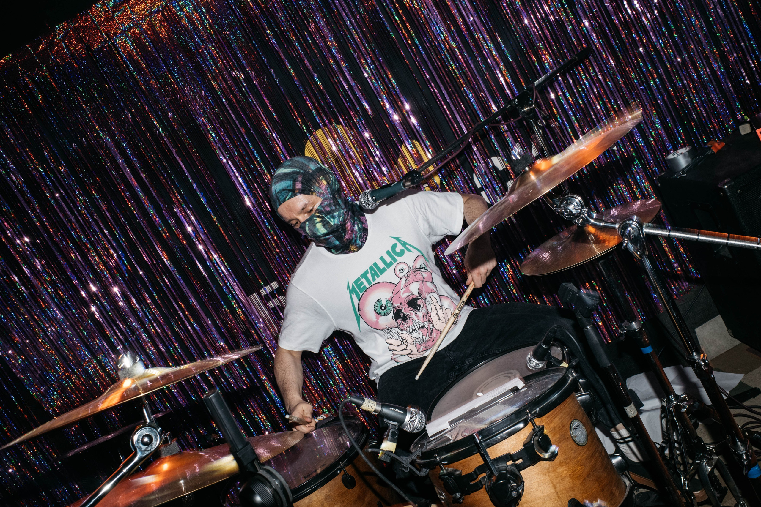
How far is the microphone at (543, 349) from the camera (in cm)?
130.0
